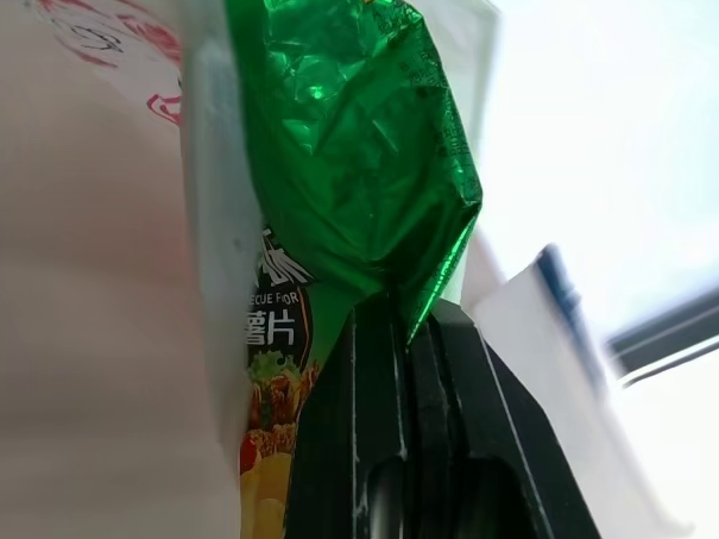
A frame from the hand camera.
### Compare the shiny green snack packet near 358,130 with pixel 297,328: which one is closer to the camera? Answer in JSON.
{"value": "shiny green snack packet near 358,130"}

